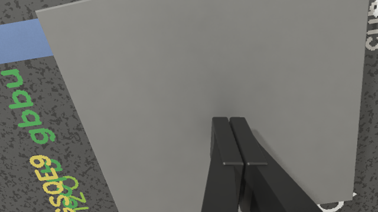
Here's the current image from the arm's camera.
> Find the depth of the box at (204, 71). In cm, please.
about 11.1 cm
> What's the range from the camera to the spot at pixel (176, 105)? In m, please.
about 0.118 m
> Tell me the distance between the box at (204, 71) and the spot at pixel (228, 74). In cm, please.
about 1.1 cm
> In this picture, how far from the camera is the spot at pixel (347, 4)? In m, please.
about 0.099 m
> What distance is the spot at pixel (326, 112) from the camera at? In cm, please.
about 11.8 cm
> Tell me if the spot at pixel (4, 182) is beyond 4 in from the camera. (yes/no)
yes
